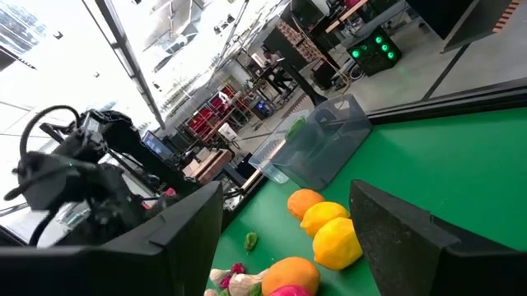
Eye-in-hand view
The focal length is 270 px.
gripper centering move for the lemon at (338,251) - 7.7 centimeters to the right, then 16.5 centimeters down.
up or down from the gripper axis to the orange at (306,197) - Down.
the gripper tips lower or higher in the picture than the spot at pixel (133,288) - Higher.
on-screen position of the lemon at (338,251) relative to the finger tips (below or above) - Below.
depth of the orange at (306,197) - 44.5 centimeters.
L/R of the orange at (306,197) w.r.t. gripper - Right.
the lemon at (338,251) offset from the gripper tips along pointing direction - 15.2 centimeters.
